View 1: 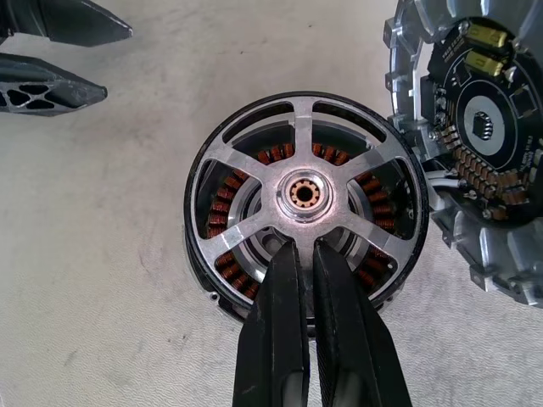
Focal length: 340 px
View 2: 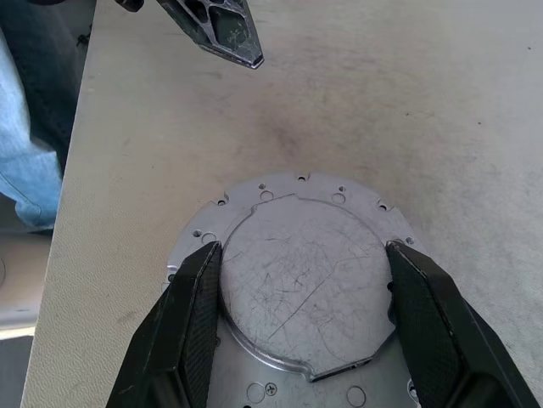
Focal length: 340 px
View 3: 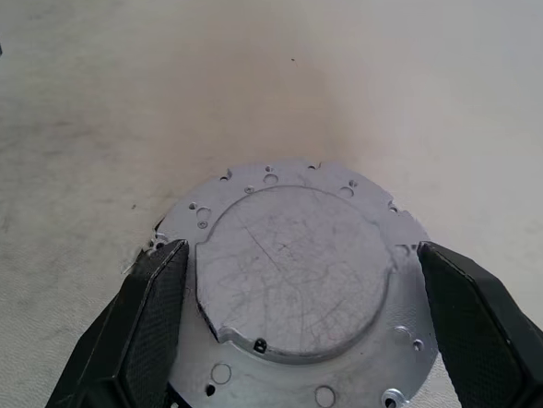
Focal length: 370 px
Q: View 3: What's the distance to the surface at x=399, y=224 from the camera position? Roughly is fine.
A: About 0.11 m
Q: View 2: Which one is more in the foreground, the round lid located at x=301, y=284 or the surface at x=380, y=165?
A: The round lid located at x=301, y=284
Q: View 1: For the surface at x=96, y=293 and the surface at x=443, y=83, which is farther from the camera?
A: The surface at x=96, y=293
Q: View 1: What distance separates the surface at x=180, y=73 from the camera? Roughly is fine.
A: About 0.22 m
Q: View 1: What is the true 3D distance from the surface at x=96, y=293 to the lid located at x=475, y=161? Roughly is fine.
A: About 0.17 m
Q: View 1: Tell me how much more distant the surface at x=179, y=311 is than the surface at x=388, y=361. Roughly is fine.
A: About 0.10 m
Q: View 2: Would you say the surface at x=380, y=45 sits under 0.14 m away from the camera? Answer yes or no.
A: No
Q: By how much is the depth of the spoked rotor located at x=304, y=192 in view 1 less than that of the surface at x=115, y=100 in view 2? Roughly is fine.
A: 0.10 m
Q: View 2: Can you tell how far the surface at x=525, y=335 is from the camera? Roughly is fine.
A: About 0.13 m
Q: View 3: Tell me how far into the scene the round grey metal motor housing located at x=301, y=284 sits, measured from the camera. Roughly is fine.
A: About 0.09 m
